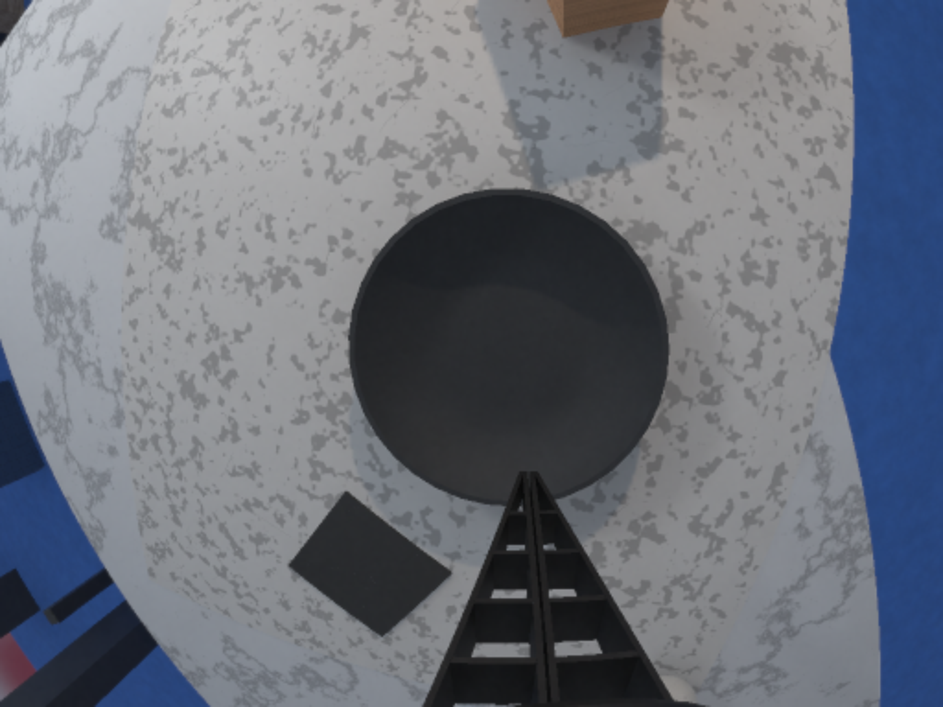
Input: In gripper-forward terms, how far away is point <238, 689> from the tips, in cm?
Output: The fingertips would draw level with point <238, 689> after a forward move of 5.6 cm.
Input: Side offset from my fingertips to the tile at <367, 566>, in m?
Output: The sideways correction needed to align the end effector with the tile at <367, 566> is 0.085 m left.
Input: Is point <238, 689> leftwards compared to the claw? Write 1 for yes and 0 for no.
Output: 1
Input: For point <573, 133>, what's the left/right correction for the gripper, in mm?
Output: Taken left-right from the claw, point <573, 133> is located 25 mm right.
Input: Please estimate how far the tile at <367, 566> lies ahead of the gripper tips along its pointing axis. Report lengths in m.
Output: For the fingertips to be even with the tile at <367, 566>, the arm must advance 0.071 m.
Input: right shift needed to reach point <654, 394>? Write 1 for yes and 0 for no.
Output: 1
